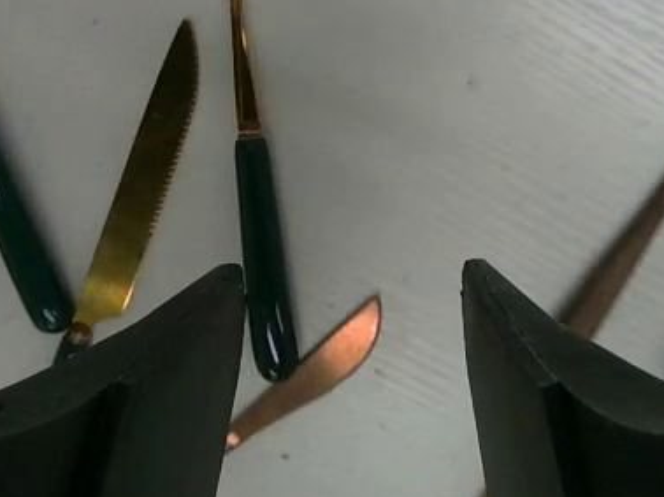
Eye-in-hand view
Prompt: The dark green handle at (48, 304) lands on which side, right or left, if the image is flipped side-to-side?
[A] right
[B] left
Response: [A]

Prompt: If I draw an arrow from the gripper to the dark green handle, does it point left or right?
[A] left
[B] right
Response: [A]

